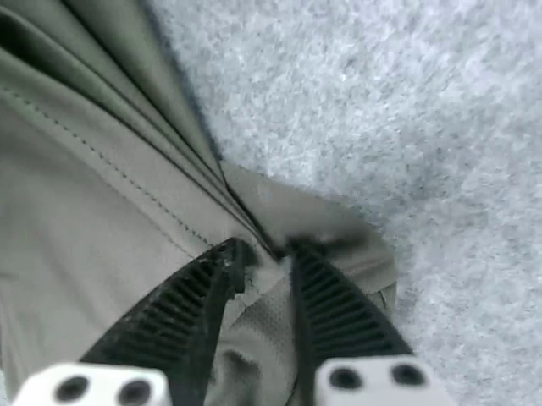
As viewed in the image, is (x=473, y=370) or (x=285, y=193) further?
(x=473, y=370)

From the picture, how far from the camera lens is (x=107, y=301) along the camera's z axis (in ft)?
0.529

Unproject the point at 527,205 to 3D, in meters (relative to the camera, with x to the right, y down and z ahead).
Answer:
(0.090, 0.003, 0.133)

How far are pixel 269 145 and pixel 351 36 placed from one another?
4.0 centimetres

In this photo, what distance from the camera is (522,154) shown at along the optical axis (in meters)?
0.123

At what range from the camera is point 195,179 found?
5.09 inches

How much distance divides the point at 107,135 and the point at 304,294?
78 millimetres

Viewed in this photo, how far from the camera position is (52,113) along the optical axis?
12.0 cm

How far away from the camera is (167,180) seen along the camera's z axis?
0.128 metres

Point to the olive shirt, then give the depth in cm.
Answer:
[94, 204], 14.1 cm

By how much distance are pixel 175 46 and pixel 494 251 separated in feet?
0.432

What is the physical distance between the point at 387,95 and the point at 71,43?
0.094 m

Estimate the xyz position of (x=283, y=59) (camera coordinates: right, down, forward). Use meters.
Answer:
(0.005, -0.041, 0.113)

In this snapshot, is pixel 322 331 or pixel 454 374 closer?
pixel 322 331

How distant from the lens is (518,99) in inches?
4.51

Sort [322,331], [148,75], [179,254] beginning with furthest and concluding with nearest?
[179,254] > [148,75] > [322,331]

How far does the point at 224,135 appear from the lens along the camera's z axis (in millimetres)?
126

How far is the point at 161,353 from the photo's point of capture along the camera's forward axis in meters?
0.084
